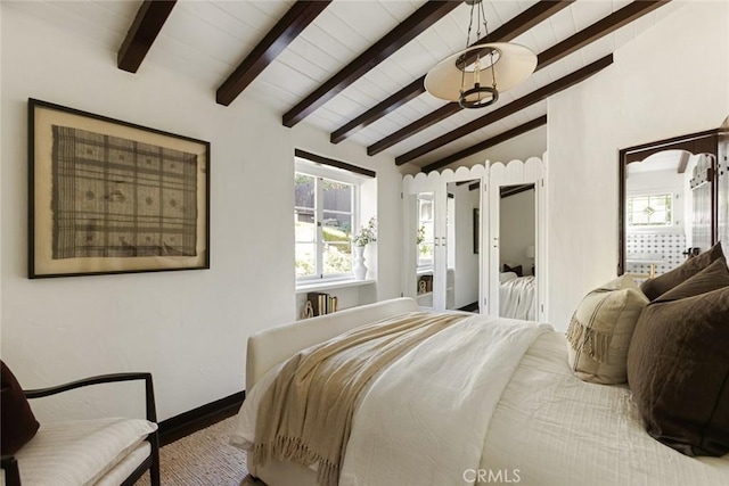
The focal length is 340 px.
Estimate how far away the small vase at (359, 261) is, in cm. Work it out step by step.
Endpoints: (360, 245), (360, 280)
Actual size ≈ 40.5 cm
Apparent size = 280 - 245 = 35 px
Distance from the camera = focal length × actual size / apparent size = 340 × 40.5 / 35 = 393.4 cm
